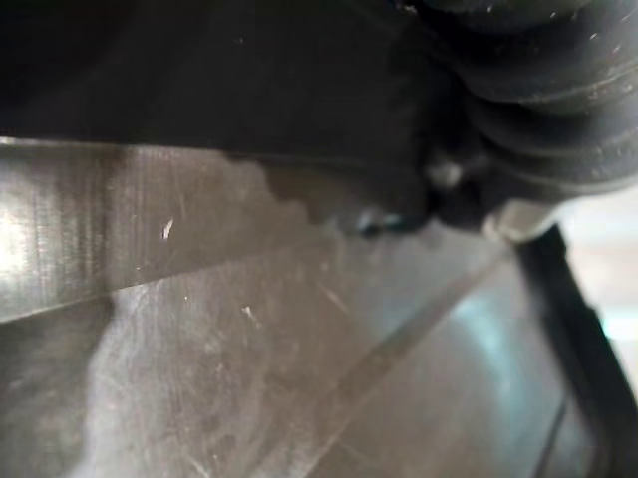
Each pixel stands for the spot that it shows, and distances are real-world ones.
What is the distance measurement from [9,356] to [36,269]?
1.3 cm

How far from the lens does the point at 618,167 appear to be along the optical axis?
6.4 centimetres

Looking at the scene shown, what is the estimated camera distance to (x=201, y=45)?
0.053 m

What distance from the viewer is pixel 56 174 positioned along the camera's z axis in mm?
45

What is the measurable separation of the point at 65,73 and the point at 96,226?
0.023m

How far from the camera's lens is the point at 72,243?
4.6 centimetres

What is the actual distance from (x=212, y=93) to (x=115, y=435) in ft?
0.198

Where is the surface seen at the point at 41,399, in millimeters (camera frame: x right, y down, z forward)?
(-41, 22, 42)

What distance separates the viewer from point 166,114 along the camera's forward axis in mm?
53

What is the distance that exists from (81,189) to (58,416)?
0.034 metres

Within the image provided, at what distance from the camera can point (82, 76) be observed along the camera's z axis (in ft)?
0.146

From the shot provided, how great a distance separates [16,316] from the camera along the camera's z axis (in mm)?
42

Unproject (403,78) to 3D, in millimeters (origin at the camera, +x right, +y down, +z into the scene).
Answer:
(21, -47, 84)

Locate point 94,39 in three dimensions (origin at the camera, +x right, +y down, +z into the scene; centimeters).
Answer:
(-3.5, -3.1, 4.5)

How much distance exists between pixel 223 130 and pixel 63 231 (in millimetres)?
32

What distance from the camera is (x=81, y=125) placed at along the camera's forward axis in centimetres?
4.6

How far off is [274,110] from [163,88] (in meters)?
0.021

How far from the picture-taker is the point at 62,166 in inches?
1.79
